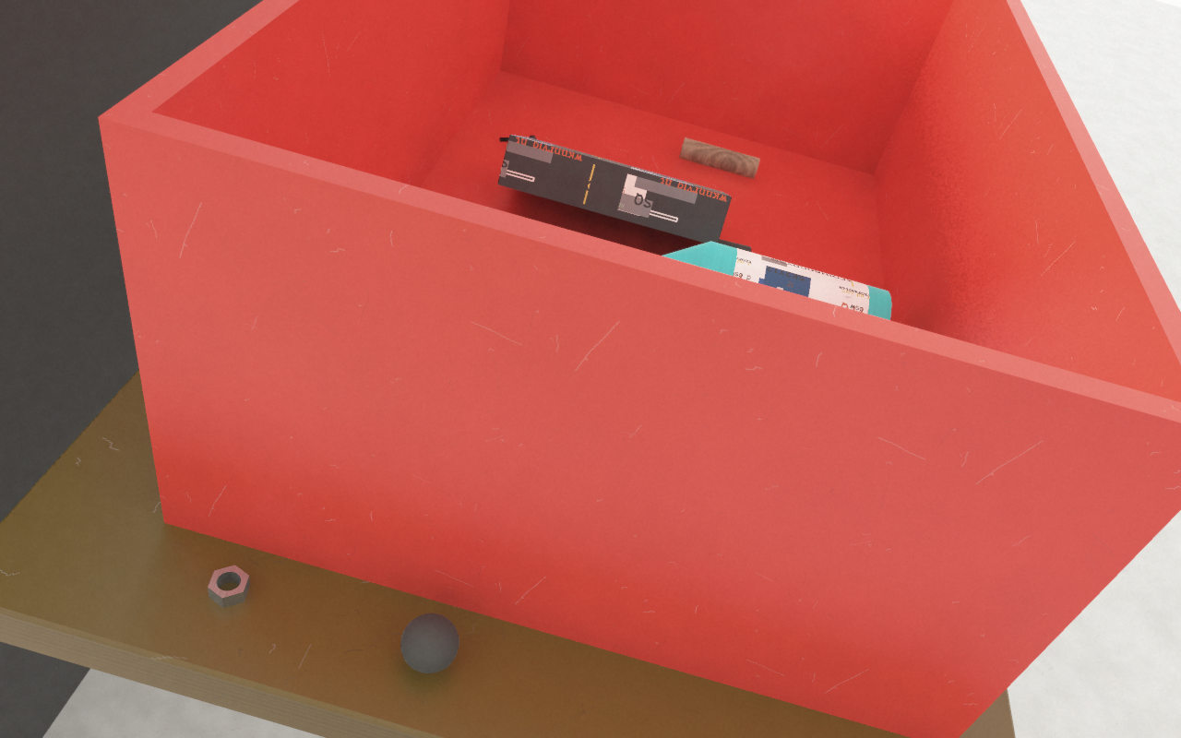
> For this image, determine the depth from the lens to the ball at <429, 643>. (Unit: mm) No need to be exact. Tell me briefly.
409mm.
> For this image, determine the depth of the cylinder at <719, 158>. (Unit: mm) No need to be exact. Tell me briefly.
826mm.
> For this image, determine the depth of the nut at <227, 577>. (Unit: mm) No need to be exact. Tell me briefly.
436mm.
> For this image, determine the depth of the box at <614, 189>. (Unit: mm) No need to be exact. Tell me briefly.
663mm.
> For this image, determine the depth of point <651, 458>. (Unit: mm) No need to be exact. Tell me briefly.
364mm.
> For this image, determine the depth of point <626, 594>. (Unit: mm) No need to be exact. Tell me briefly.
422mm.
